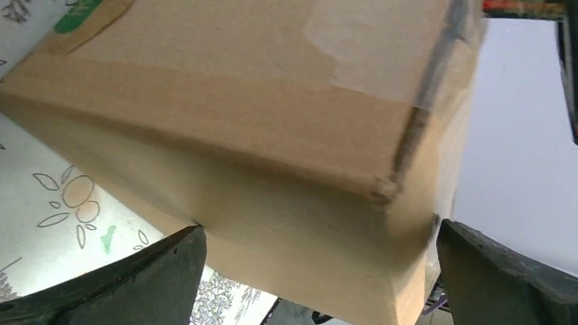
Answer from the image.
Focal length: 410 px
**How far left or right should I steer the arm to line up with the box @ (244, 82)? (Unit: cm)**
1.9 cm to the left

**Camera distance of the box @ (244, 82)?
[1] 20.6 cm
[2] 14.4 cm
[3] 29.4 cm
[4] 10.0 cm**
4

